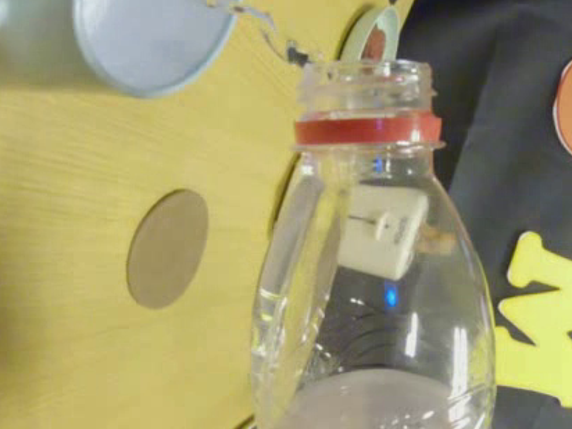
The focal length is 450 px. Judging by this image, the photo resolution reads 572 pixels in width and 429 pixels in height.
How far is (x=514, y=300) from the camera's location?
759 millimetres

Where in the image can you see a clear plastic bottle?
[371, 333]

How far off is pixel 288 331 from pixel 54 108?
20.2 centimetres

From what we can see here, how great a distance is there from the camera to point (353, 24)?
57.7 centimetres

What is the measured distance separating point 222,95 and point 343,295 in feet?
1.054

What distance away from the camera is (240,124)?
415 millimetres

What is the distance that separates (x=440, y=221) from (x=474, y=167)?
2.569 feet

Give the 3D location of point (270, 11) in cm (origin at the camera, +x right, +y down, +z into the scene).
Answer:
(-2.3, -21.5, 38.4)

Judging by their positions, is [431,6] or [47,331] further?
[431,6]

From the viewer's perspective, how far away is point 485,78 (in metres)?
0.811

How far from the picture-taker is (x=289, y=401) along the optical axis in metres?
0.093

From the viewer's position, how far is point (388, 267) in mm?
88

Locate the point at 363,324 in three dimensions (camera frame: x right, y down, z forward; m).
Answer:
(0.015, 0.025, 0.087)

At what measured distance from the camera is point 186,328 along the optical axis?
42.7 cm

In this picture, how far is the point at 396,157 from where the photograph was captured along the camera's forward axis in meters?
0.093

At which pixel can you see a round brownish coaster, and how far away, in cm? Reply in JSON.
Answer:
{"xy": [167, 246], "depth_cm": 36.1}

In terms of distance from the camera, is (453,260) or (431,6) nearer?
(453,260)

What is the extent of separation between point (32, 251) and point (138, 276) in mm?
112

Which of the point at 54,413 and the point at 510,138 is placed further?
the point at 510,138
